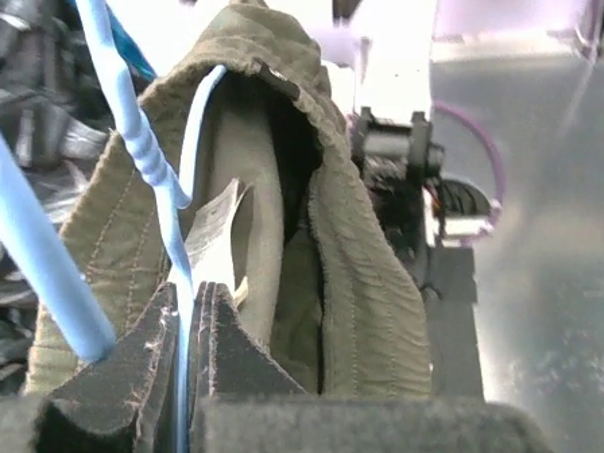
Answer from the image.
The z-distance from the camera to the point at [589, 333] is 22.1 inches.
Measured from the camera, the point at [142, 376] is 3.3 inches away.
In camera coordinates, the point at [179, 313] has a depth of 4.6 inches.
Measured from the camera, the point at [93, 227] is 7.5 inches away.
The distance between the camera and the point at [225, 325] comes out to 4.3 inches.
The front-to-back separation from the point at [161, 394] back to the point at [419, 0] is 17.1 inches.
